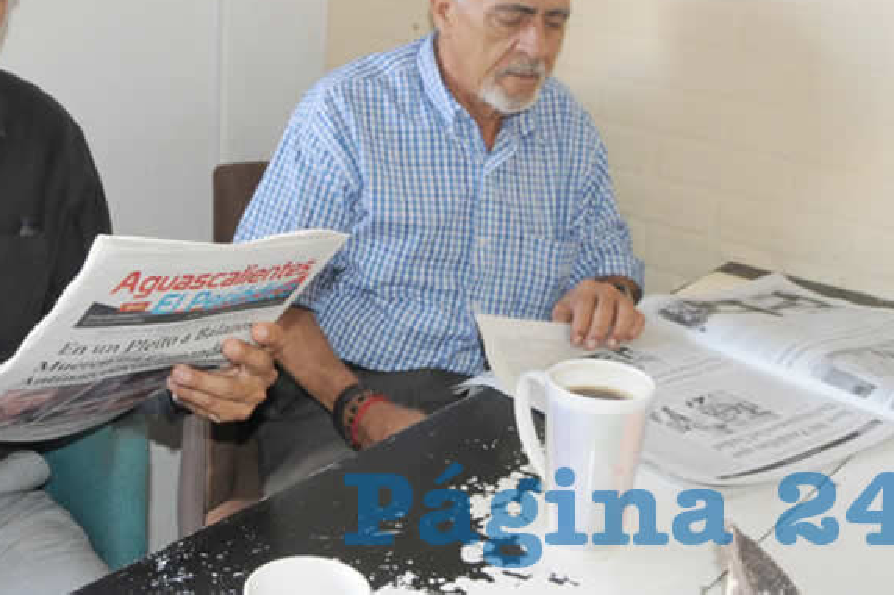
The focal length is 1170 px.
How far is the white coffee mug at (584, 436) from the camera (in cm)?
112.3
